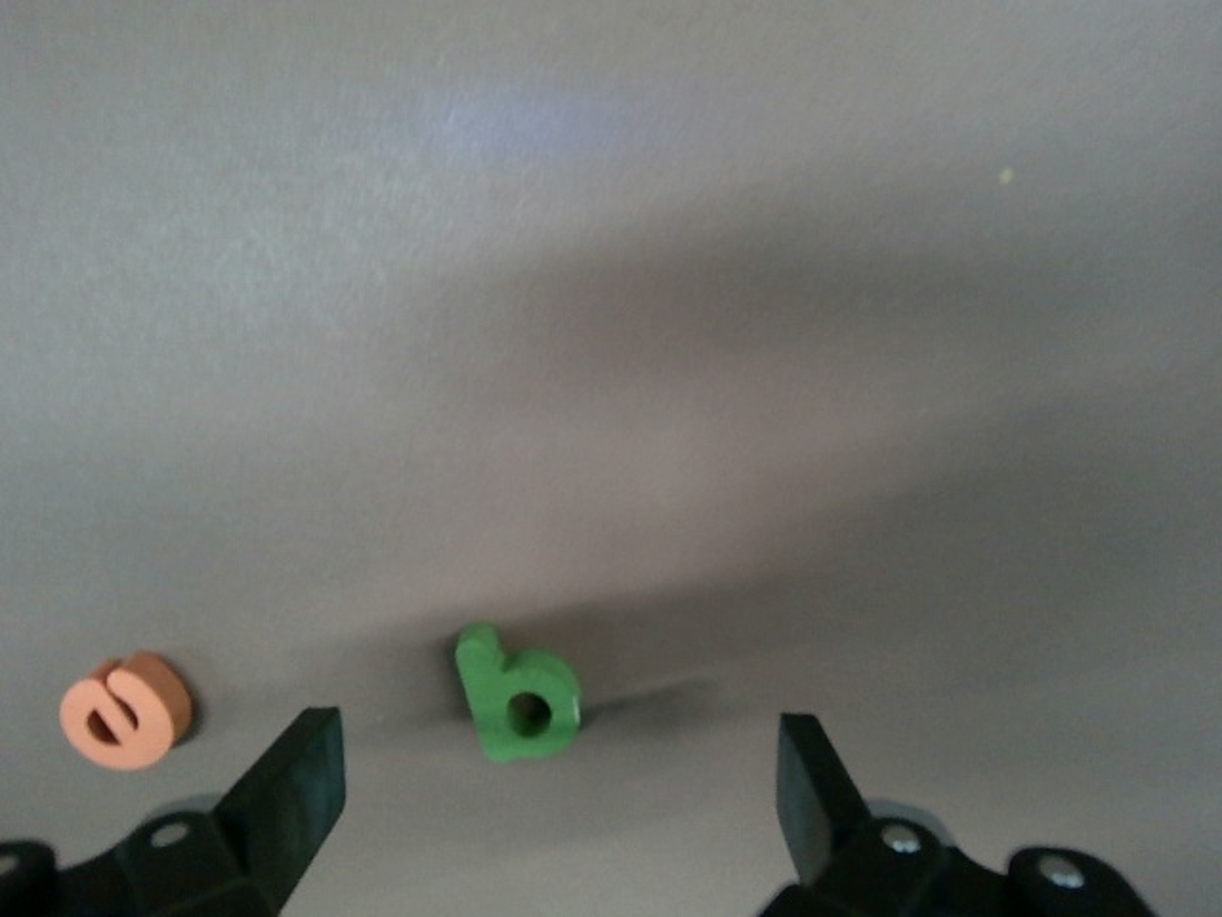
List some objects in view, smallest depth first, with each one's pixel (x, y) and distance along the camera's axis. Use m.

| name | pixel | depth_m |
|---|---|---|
| orange foam letter | [126, 715] | 0.167 |
| green foam letter | [526, 703] | 0.169 |

